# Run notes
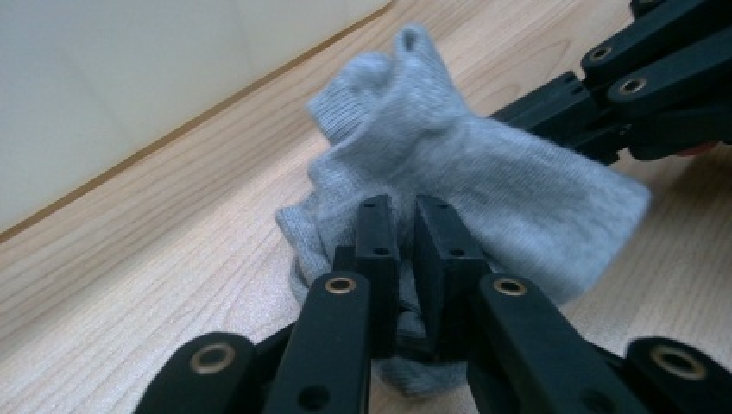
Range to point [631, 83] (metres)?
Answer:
0.087 m
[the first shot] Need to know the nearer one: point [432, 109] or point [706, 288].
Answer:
Point [432, 109]
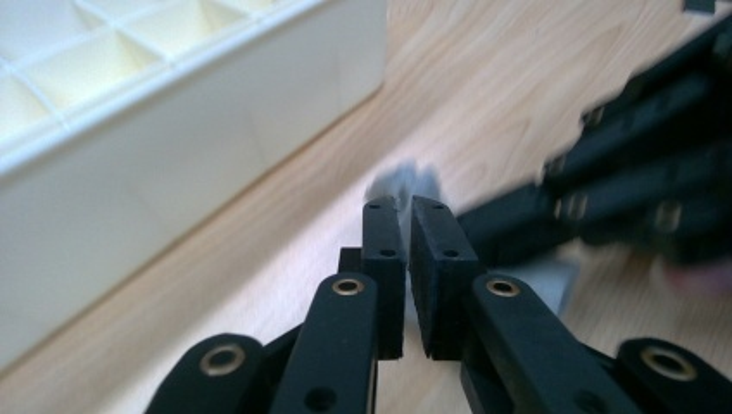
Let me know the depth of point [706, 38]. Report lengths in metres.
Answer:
0.109 m
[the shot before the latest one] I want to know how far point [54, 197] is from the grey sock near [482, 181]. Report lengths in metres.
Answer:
0.143 m
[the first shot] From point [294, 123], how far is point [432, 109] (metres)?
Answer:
0.085 m
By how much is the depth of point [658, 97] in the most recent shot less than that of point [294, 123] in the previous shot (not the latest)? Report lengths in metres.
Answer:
0.047 m
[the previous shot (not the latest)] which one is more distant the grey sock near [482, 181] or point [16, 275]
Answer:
Point [16, 275]
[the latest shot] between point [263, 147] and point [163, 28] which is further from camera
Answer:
Point [163, 28]
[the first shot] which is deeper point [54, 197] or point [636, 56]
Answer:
Point [54, 197]
